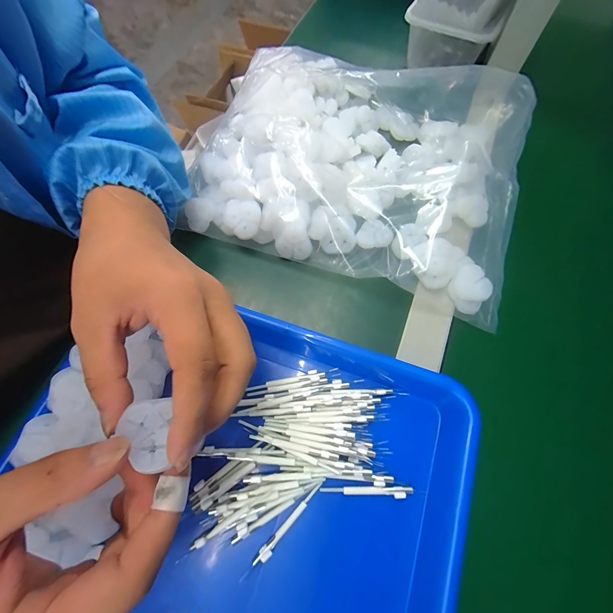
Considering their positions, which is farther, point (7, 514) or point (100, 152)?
point (100, 152)

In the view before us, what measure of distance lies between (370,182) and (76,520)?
0.362 m

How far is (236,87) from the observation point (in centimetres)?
67.5

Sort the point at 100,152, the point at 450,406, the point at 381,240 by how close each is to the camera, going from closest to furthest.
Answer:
the point at 100,152 < the point at 450,406 < the point at 381,240

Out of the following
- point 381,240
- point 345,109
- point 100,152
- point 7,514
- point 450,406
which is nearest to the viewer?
point 7,514

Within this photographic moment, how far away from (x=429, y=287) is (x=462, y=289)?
3.0 centimetres

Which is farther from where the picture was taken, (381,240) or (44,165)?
(381,240)

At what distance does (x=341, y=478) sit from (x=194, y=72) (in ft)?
5.640

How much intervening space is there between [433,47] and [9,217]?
512mm

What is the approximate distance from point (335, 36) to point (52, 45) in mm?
544

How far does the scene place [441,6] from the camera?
0.343 m

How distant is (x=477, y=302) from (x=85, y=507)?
0.357m

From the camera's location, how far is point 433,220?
279mm

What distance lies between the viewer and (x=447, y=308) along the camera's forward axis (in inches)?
11.21

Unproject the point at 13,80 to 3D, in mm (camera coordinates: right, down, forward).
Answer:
(-185, -142, 183)

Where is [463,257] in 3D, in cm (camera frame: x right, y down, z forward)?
(16.0, -5.0, 29.6)

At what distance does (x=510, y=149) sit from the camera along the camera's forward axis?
336 mm

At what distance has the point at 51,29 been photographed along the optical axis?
204 millimetres

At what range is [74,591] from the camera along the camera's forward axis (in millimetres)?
116

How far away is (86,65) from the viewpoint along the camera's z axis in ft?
0.773

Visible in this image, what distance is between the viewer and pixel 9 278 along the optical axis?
0.216 m

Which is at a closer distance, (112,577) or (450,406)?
(112,577)

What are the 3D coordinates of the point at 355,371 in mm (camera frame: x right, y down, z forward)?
(44, 58, 261)
